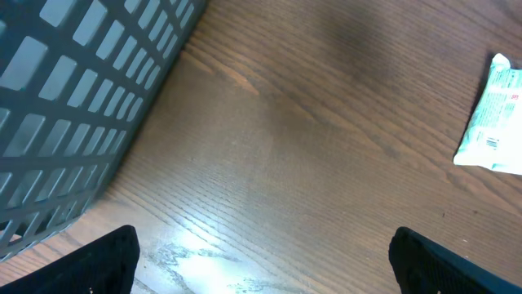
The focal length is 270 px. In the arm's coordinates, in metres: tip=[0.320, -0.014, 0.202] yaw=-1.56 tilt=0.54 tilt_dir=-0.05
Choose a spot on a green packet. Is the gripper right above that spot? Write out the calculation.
Green packet: pixel (490, 149)
Spot straight below the gripper: (255, 192)
Error right in the image: about 0.283 m
Error up in the image: about 0.053 m
Image right, in the arm's axes = (cos(yaw), sin(yaw)) = (cos(-1.56), sin(-1.56)) = (0.011, -1.000)
Image up, in the arm's axes = (-sin(yaw), cos(yaw)) = (1.000, 0.011)
Move = error right * image right + error up * image up = 0.283 * (0.011, -1.000) + 0.053 * (1.000, 0.011) = (0.056, -0.282) m
Target = tip + move = (0.320, -0.014) + (0.056, -0.282) = (0.376, -0.296) m
Length of the move = sqrt(0.056^2 + (-0.282)^2) = 0.288 m
Lined up (within 0.02 m)? 0.288 >= 0.02, so no
